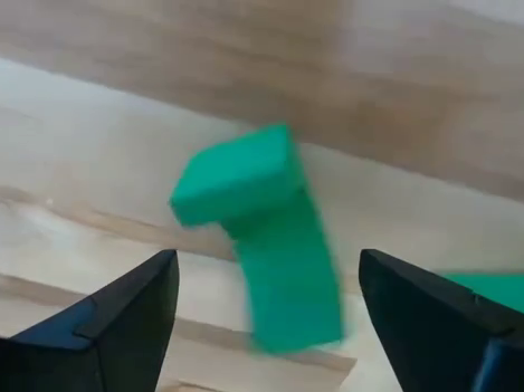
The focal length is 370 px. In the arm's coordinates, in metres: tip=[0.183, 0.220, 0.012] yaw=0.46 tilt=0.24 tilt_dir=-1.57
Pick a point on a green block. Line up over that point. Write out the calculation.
Green block: at (240, 190)
Going straight down, the gripper lands at: (275, 252)
Offset right in the image ~ -0.010 m
Offset up in the image ~ 0.027 m
Image right, in the arm's axes = (cos(yaw), sin(yaw)) = (cos(0.46), sin(0.46)) = (0.896, 0.444)
Image up, in the arm's axes = (-sin(yaw), cos(yaw)) = (-0.444, 0.896)
Move = offset right * image right + offset up * image up = -0.010 * (0.896, 0.444) + 0.027 * (-0.444, 0.896) = (-0.021, 0.020) m
Goal = tip + move = (0.183, 0.220) + (-0.021, 0.020) = (0.162, 0.240) m
Length of the move = sqrt((-0.021)**2 + 0.020**2) = 0.029 m
Lined up to begin with (within 0.02 m)? 0.029 >= 0.02, so no
